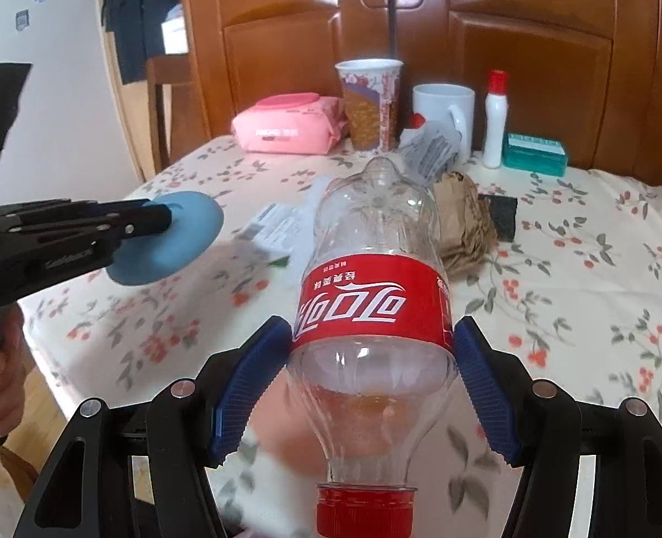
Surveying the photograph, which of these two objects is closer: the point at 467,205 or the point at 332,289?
the point at 332,289

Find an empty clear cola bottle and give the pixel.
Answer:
(374, 290)

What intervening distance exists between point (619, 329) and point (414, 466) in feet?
0.602

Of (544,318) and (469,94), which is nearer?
(544,318)

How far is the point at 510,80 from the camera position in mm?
355

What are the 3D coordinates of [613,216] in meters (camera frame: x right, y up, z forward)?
(0.318, 0.053, 0.281)

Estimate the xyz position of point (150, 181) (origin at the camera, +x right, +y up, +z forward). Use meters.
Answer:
(-0.298, 0.134, 0.482)

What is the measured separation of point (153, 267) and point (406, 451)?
172 mm

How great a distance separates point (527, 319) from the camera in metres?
0.212

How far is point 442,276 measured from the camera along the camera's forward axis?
12.0 cm

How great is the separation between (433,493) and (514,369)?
0.107 meters

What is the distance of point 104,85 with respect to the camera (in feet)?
4.583

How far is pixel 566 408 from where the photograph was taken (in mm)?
61

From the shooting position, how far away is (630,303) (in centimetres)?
19.6

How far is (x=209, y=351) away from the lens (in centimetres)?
22.7

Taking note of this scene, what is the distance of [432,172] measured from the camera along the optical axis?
31.4cm

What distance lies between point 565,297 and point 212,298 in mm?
285

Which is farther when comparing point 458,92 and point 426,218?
point 458,92
